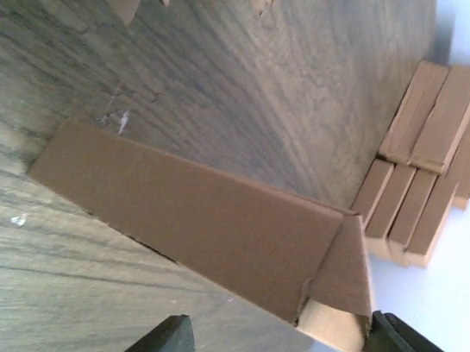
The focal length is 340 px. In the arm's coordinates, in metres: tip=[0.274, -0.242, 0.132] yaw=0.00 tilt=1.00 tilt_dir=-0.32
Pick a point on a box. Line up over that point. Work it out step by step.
Box: at (285, 250)
Spot straight below the gripper: (48, 188)
Offset right in the image ≈ 0.012 m
Offset up in the image ≈ 0.019 m (measured in the arm's xy plane; from this camera angle, the point appears below the landing spot)
Image right, in the arm's axes = (cos(yaw), sin(yaw)) = (cos(0.00), sin(0.00)) = (1.000, 0.000)
Image up, in the arm's axes = (-sin(yaw), cos(yaw)) = (0.000, 1.000)
Move = offset right * image right + offset up * image up = 0.012 * (1.000, 0.000) + 0.019 * (0.000, 1.000) = (0.012, 0.019) m
New position = tip + move = (0.274, -0.242) + (0.012, 0.019) = (0.286, -0.223) m
Distance to move = sqrt(0.012^2 + 0.019^2) = 0.022 m
Lined up to begin with (within 0.02 m)? 0.022 >= 0.02, so no
